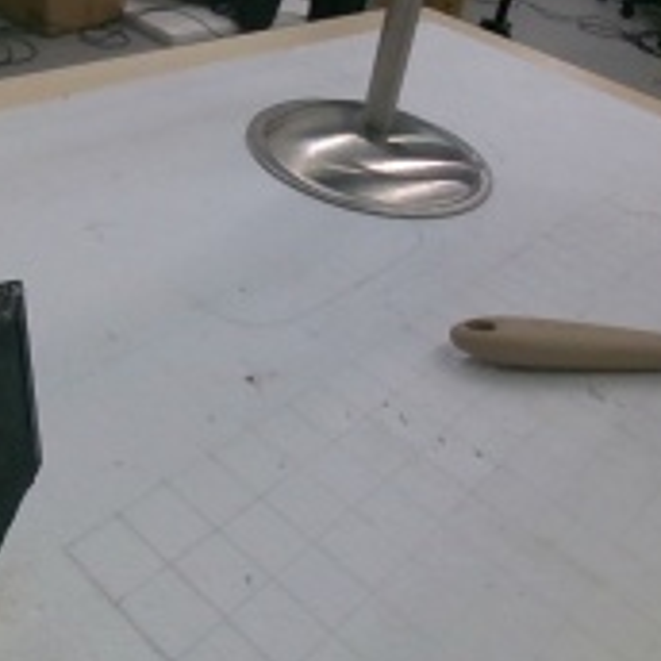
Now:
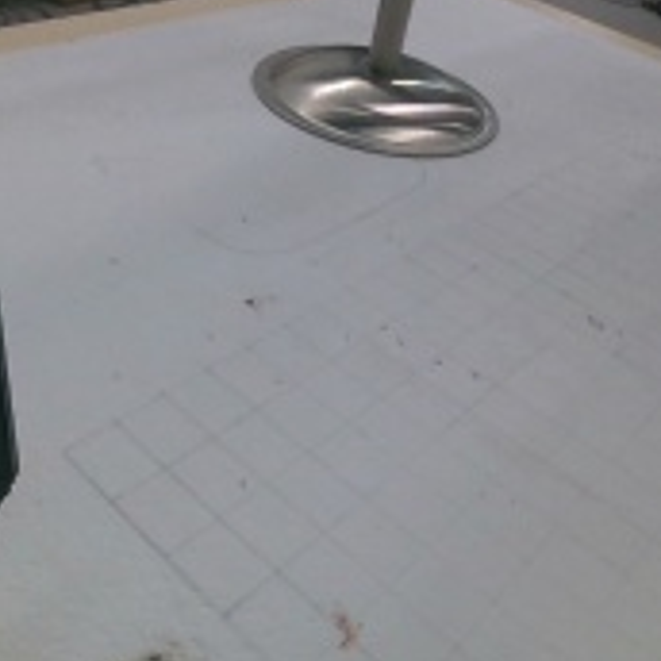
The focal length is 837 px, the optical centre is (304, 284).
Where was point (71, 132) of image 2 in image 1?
[65, 196]
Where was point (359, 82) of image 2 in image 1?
[353, 138]
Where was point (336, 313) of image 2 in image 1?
[337, 388]
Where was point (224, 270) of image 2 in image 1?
[224, 345]
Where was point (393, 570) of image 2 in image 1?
out of view
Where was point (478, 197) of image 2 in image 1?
[475, 260]
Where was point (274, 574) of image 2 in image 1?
out of view
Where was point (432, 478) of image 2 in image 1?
[439, 568]
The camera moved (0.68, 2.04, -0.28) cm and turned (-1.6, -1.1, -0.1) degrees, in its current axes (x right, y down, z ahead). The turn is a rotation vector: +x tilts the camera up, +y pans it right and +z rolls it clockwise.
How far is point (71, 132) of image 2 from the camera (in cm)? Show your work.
Match in image 1: (65, 196)
Lens distortion: small
Without the rotation = (65, 196) rotated by (1.6, 1.1, 0.1) degrees = (82, 172)
Parallax in y = 172 − 132 = 40 px
Pixels from centre = 172 − 284 = -112 px
Depth = (focal length × move down − pixels from centre × move ahead) / parallax = (837 × 2.04 − (-112) × (-0.28)) / 40 = (1707.48 − 31.36) / 40 = 1676.12 / 40 = 41.9 cm
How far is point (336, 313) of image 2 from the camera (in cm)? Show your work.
Match in image 1: (337, 388)
Lens distortion: small
Without the rotation = (337, 388) rotated by (1.6, 1.1, 0.1) degrees = (353, 364)
Parallax in y = 364 − 313 = 51 px
Pixels from centre = 364 − 284 = 80 px
Depth = (focal length × move down − pixels from centre × move ahead) / parallax = (837 × 2.04 − 80 × (-0.28)) / 51 = (1707.48 − (-22.4)) / 51 = 1729.88 / 51 = 33.9 cm
